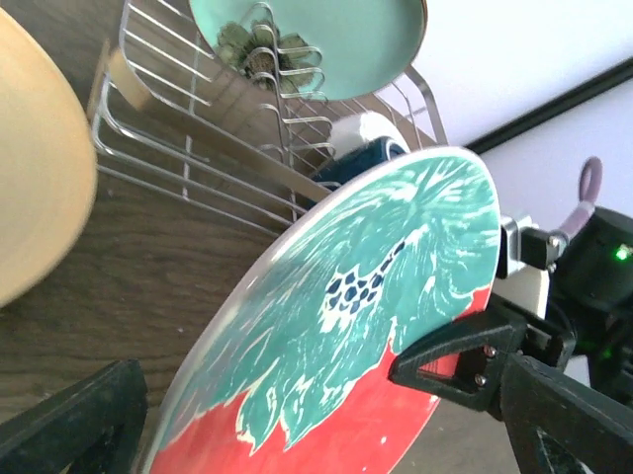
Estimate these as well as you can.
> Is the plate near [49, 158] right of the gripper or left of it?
Left, I think.
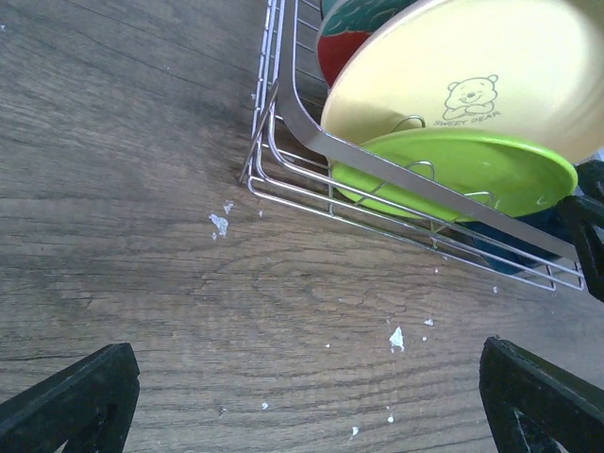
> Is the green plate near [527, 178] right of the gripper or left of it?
Right, I think.
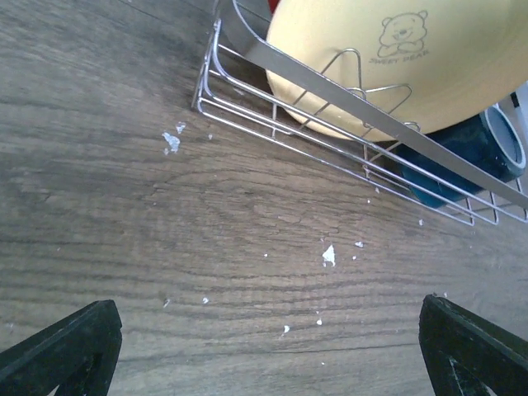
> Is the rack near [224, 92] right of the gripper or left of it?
Left, I think.
